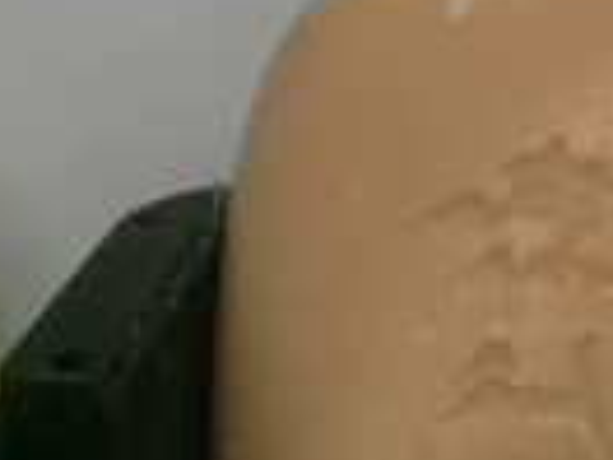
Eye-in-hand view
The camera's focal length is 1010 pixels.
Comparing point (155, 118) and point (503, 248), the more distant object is point (155, 118).
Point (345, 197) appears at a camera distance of 8.0cm.
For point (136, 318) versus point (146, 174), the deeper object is point (146, 174).
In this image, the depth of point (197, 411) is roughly 8.3cm.
